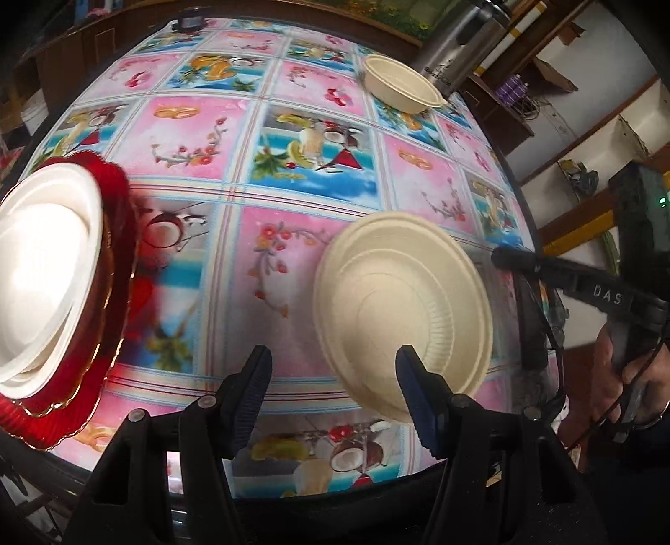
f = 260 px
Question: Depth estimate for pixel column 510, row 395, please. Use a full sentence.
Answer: The distance between the lens and pixel column 510, row 395 is 230 mm.

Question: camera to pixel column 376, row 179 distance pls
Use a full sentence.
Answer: The distance from the camera to pixel column 376, row 179 comes out to 252 mm.

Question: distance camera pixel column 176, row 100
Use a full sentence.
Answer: The estimated depth of pixel column 176, row 100 from the camera is 197 mm.

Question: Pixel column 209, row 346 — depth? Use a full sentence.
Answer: The depth of pixel column 209, row 346 is 147 mm.

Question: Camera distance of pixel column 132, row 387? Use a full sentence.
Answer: The distance from the camera to pixel column 132, row 387 comes out to 116 mm.

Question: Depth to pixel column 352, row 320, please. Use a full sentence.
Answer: The camera depth at pixel column 352, row 320 is 187 mm.

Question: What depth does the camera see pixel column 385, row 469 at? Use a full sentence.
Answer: From where the picture was taken, pixel column 385, row 469 is about 155 mm away.

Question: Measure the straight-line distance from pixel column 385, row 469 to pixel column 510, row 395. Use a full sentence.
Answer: The straight-line distance between pixel column 385, row 469 and pixel column 510, row 395 is 184 mm.

